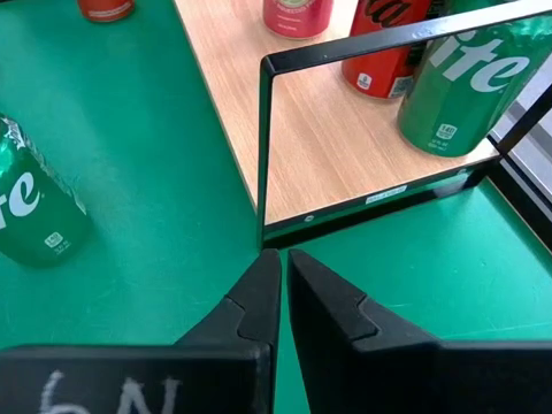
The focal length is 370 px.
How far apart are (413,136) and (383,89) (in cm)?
5.0

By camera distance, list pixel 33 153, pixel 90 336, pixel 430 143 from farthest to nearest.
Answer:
pixel 430 143 → pixel 90 336 → pixel 33 153

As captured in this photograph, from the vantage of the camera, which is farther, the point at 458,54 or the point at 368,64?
the point at 368,64

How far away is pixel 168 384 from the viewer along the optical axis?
0.035 meters

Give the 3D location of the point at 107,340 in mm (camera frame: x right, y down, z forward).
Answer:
(-117, 93, 255)

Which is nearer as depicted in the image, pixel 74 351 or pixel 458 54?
pixel 74 351

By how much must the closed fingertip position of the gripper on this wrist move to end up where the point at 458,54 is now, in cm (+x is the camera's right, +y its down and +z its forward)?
(10.0, -10.5, 10.8)

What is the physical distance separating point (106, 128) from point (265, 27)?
18.1 cm

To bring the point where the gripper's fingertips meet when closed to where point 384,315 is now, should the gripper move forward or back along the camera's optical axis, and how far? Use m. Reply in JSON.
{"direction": "back", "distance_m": 0.041}

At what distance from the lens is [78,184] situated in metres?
0.315

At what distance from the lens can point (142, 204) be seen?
0.309 metres

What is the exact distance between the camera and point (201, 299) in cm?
27.3

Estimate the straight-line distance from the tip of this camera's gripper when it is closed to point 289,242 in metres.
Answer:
0.187

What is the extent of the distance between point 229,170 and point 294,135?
0.228 ft

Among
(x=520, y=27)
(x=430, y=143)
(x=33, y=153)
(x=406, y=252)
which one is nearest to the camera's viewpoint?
(x=520, y=27)

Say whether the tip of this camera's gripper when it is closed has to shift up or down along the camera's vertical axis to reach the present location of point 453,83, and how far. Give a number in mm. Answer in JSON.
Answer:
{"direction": "up", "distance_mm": 92}

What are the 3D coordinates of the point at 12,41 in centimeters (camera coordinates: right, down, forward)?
(-29.9, -18.7, 40.2)

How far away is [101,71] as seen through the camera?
0.384m

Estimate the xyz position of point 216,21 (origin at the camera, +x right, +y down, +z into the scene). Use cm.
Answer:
(-5.8, -18.3, 36.3)

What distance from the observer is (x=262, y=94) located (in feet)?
0.502

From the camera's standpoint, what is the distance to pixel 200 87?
37.7 centimetres

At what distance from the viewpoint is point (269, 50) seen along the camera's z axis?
1.129 ft

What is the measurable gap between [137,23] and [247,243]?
307 millimetres

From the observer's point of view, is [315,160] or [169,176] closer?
[315,160]

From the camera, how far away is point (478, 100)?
9.16 inches

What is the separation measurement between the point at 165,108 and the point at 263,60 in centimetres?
24.7

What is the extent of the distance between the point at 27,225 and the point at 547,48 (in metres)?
0.316
